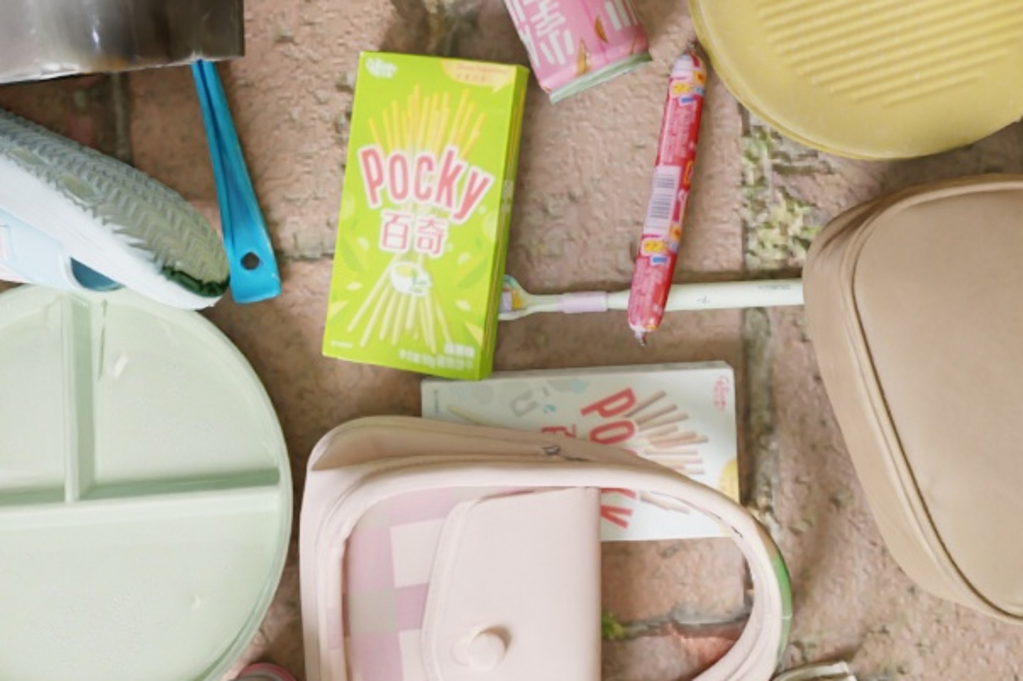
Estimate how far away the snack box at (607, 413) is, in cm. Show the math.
Edge pixels: (421, 415), (736, 399)
True size across the view ≈ 15.9 cm
Size in the image = √((736 - 421)² + (415 - 399)²) = 315 px
Focal length ≈ 1550 px
Depth = focal length × true size / size in the image = 1550 × 15.9 / 315 = 78.2 cm
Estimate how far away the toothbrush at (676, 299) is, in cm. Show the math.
Edge pixels: (499, 297), (804, 297)
True size across the view ≈ 15.3 cm
Size in the image = 804 - 499 = 305 px
Depth = focal length × true size / size in the image = 1550 × 15.3 / 305 = 77.8 cm
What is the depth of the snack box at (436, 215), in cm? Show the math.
Edge pixels: (444, 57), (405, 370)
True size across the view ≈ 15.7 cm
Size in the image = √((444 - 405)² + (370 - 57)²) = 315 px
Depth = focal length × true size / size in the image = 1550 × 15.7 / 315 = 77.3 cm
